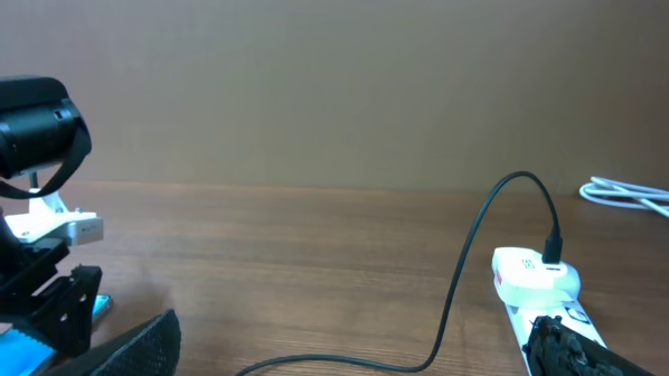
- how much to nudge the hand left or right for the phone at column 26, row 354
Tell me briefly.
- 285 mm to the left, roughly.
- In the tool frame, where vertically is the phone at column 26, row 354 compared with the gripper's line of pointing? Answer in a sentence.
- Moving 179 mm down aligns it.
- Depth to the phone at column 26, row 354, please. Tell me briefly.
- Roughly 312 mm.
